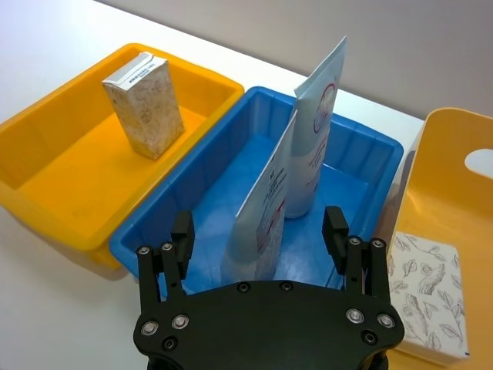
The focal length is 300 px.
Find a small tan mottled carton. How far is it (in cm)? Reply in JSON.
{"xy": [145, 103], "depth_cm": 30.3}
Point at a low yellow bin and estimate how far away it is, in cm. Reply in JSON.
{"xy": [61, 186], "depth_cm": 33.6}
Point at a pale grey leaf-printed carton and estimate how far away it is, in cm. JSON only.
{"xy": [424, 297], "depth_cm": 25.2}
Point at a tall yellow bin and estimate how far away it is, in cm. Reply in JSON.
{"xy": [454, 177], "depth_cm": 30.9}
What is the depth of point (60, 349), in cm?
25.1
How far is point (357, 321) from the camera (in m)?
0.103
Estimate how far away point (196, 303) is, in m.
0.114
